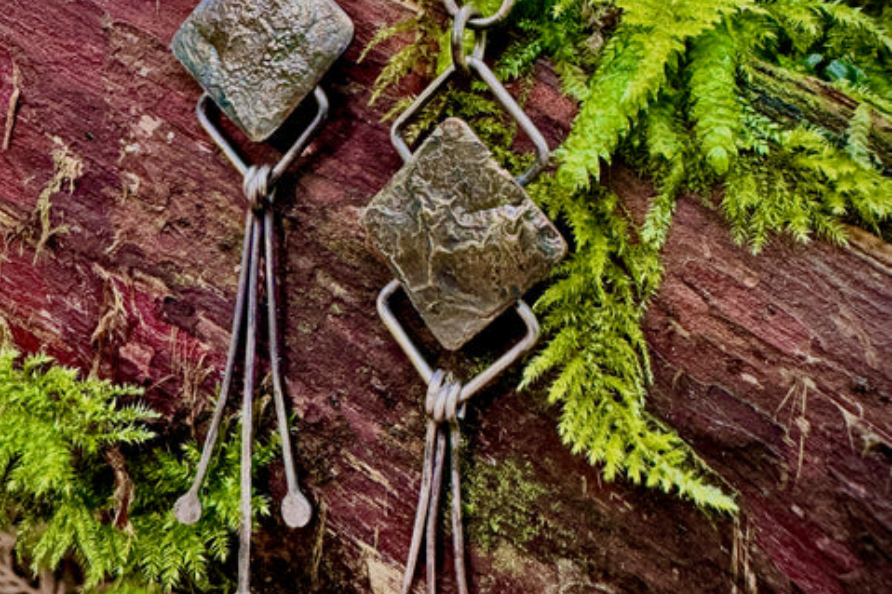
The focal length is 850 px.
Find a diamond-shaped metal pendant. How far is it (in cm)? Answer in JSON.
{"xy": [460, 233], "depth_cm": 7.3}
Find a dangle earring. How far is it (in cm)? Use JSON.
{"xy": [460, 265], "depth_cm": 7.3}
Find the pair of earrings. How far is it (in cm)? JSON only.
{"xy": [423, 202], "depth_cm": 7.4}
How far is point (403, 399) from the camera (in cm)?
8.0
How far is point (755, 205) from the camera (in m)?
0.072
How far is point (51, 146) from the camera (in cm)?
9.2
